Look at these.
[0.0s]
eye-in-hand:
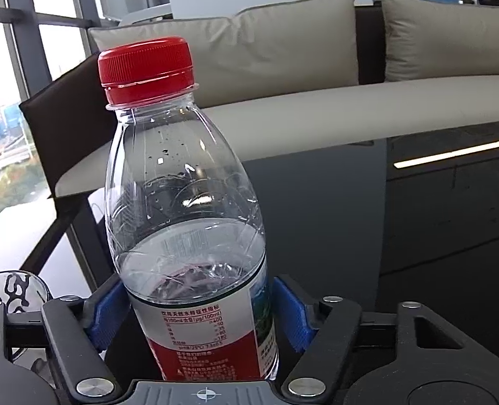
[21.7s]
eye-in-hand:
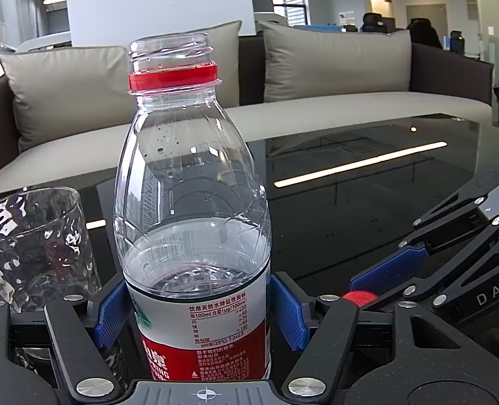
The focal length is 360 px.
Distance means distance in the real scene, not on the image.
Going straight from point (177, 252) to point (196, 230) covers 9 mm.
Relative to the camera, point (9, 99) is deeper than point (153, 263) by 1004 mm.
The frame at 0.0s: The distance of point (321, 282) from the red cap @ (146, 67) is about 251 mm.
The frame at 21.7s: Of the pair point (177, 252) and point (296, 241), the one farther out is point (296, 241).
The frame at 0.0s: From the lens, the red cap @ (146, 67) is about 98 mm away.
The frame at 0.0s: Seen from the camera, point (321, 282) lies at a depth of 304 mm.
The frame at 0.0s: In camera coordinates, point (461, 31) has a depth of 1133 mm.
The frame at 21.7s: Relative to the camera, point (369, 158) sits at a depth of 634 mm.
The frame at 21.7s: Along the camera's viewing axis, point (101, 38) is 1413 mm out.
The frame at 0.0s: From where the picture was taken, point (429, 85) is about 1071 mm away.
